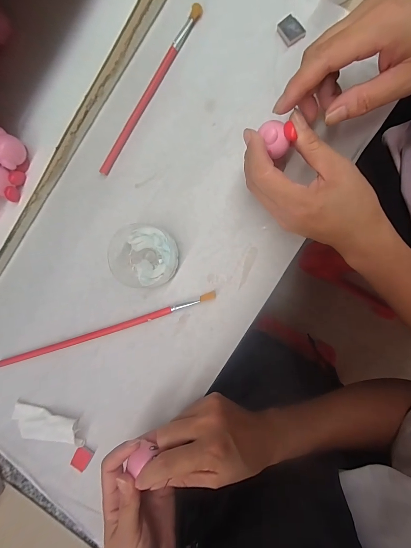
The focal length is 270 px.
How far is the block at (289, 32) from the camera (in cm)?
27.1
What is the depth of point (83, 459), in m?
0.29
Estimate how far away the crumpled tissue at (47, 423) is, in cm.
30.1
